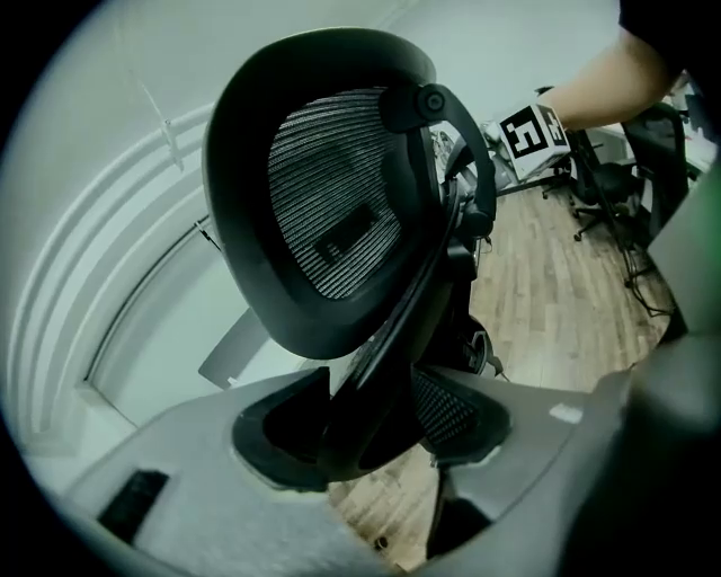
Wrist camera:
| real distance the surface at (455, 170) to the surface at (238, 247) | 34.8 cm |
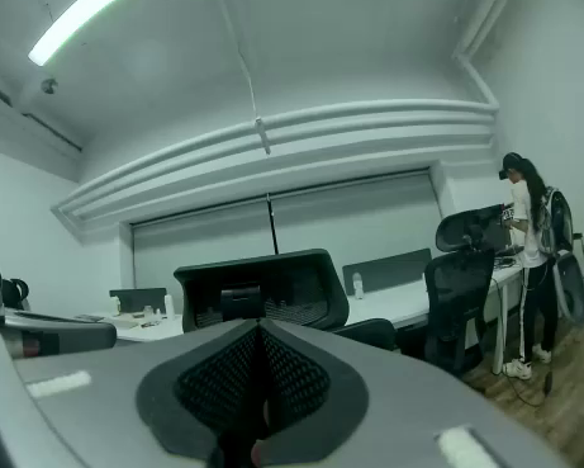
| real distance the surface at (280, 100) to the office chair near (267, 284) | 191.8 cm |
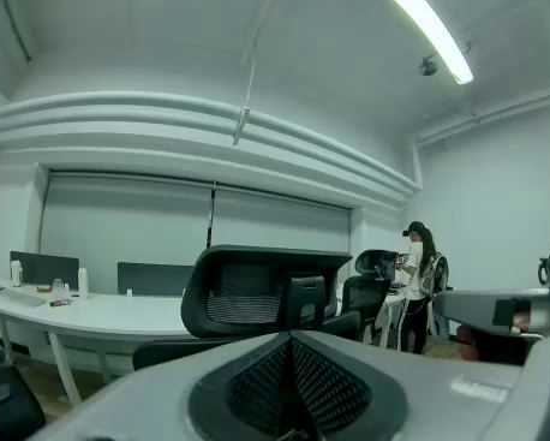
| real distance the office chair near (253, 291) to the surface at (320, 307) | 10.2 cm |
